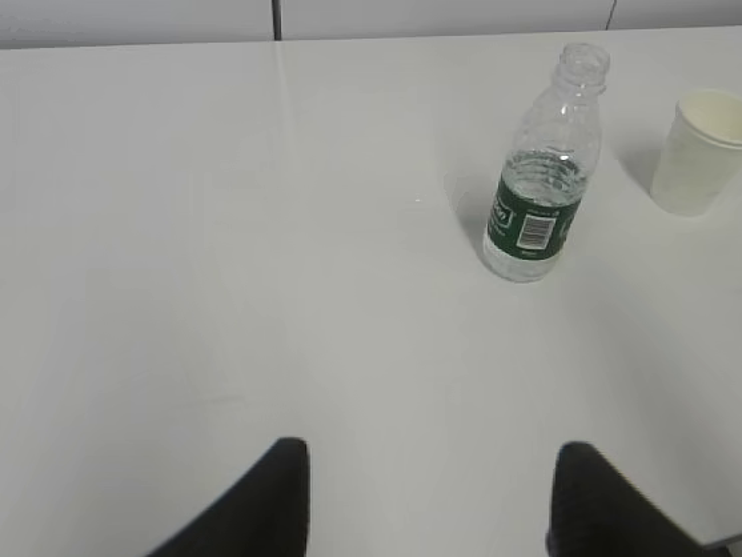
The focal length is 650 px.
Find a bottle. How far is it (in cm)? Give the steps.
Position in the image: (552, 160)
Opposite edges: (503, 277), (597, 47)
Apparent size = √((597 − 503)² + (277 − 47)²) = 248 px
Real size ≈ 16.6 cm
Distance = focal length × real size ÷ apparent size = 650 × 16.6 ÷ 248 = 43.5 cm
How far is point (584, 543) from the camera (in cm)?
10.0
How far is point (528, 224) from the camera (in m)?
0.43
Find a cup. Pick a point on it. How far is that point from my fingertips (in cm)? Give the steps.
Where the fingertips would meet: at (438, 470), depth ≈ 12.0 cm
Cup: at (714, 132), depth ≈ 51.1 cm
Forward = object depth − fingertip depth = 51.1 − 12.0 = 39.1 cm
Right of the fingertips ≈ 22.1 cm
Down from the fingertips ≈ -16.0 cm
Total distance = √(forward² + right² + down²) = √(39.1² + 22.1² + (-16.0)²) = 47.7 cm
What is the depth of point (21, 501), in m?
0.34
